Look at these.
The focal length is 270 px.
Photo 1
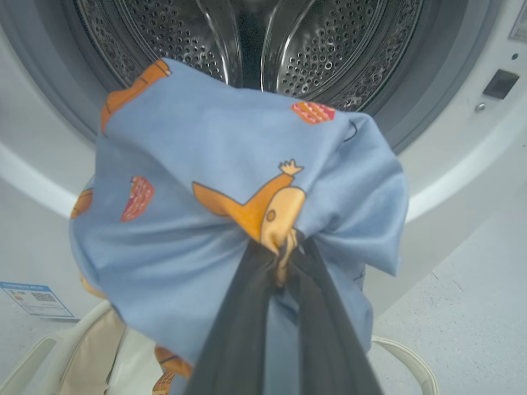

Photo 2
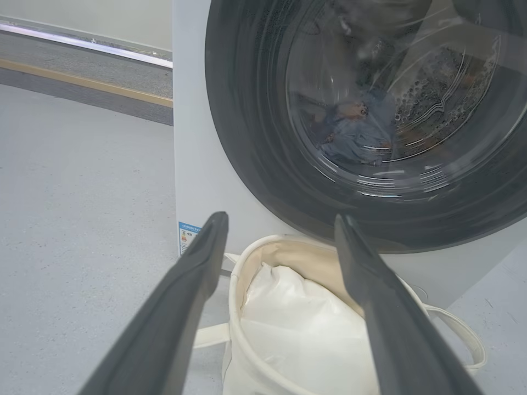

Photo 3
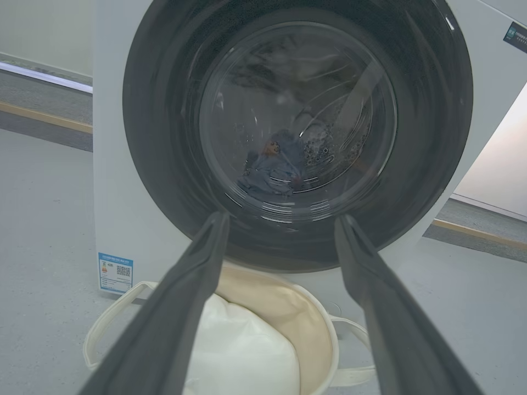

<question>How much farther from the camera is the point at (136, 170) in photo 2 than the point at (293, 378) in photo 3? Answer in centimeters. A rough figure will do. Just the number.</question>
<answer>46</answer>
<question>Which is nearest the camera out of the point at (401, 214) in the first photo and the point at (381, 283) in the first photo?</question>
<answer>point at (401, 214) in the first photo</answer>
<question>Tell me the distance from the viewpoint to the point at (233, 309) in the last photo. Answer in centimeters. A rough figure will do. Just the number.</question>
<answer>57</answer>
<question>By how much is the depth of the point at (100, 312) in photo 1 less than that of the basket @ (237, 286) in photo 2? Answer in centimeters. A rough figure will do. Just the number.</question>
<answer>8</answer>
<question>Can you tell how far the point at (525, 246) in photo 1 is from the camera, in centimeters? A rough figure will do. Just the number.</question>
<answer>78</answer>
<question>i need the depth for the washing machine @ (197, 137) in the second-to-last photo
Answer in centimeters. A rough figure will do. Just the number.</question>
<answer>44</answer>
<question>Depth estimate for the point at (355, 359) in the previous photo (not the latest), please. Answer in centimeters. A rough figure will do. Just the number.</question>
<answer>44</answer>
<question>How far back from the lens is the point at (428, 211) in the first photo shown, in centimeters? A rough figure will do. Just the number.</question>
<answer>29</answer>
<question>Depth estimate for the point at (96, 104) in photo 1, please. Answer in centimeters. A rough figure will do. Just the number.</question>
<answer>23</answer>
